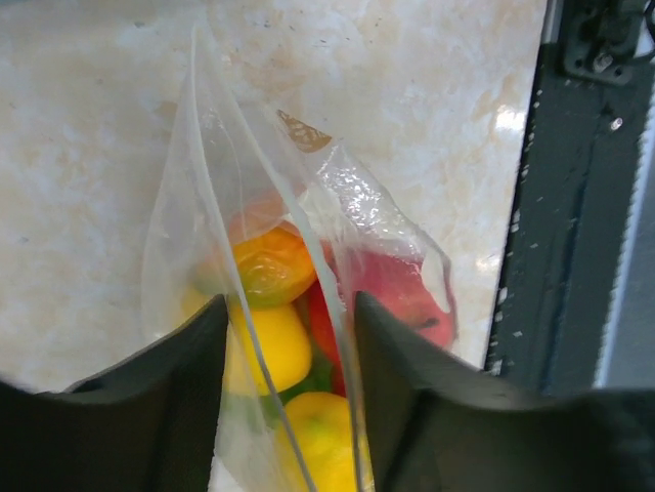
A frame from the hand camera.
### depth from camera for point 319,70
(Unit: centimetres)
31.5cm

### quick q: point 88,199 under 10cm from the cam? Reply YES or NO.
NO

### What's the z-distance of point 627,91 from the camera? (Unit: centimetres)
39.3cm

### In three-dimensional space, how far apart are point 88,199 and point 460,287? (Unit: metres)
0.290m

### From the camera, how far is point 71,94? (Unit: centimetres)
26.6cm

